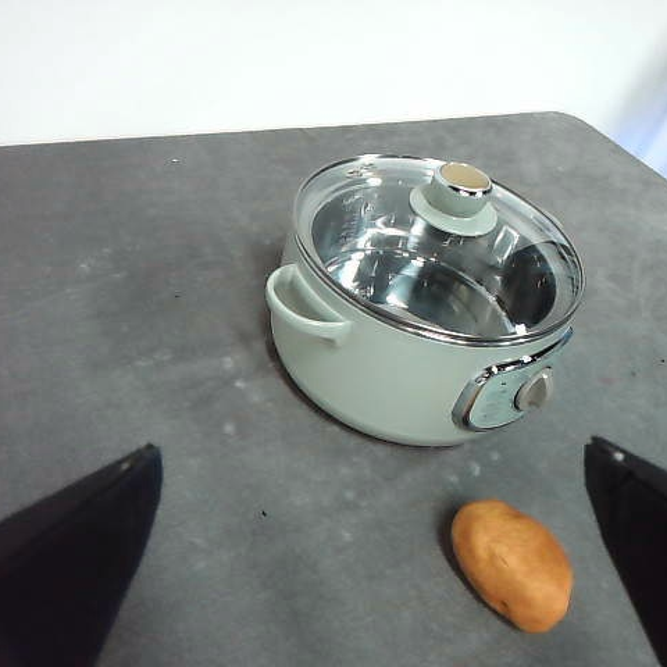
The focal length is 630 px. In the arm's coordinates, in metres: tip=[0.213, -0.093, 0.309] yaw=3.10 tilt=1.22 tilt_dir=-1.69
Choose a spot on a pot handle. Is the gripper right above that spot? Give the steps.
Pot handle: at (331, 327)
Spot straight below the gripper: below the image
Offset right in the image ~ 0.005 m
Offset up in the image ~ 0.244 m
Image right, in the arm's axes = (cos(yaw), sin(yaw)) = (cos(3.10), sin(3.10)) = (-0.999, 0.042)
Image up, in the arm's axes = (-sin(yaw), cos(yaw)) = (-0.042, -0.999)
Move = offset right * image right + offset up * image up = 0.005 * (-0.999, 0.042) + 0.244 * (-0.042, -0.999) = (-0.015, -0.244) m
Goal = tip + move = (0.213, -0.093) + (-0.015, -0.244) = (0.198, -0.337) m
Distance to move = sqrt((-0.015)**2 + (-0.244)**2) = 0.244 m
Lined up (within 0.02 m)? 0.244 >= 0.02, so no
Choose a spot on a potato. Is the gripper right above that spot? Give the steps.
Potato: at (513, 562)
Spot straight below the gripper: below the image
Offset right in the image ~ 0.143 m
Offset up in the image ~ 0.131 m
Image right, in the arm's axes = (cos(yaw), sin(yaw)) = (cos(3.10), sin(3.10)) = (-0.999, 0.042)
Image up, in the arm's axes = (-sin(yaw), cos(yaw)) = (-0.042, -0.999)
Move = offset right * image right + offset up * image up = 0.143 * (-0.999, 0.042) + 0.131 * (-0.042, -0.999) = (-0.148, -0.125) m
Goal = tip + move = (0.213, -0.093) + (-0.148, -0.125) = (0.065, -0.218) m
Distance to move = sqrt((-0.148)**2 + (-0.125)**2) = 0.194 m
Lined up (within 0.02 m)? 0.194 >= 0.02, so no
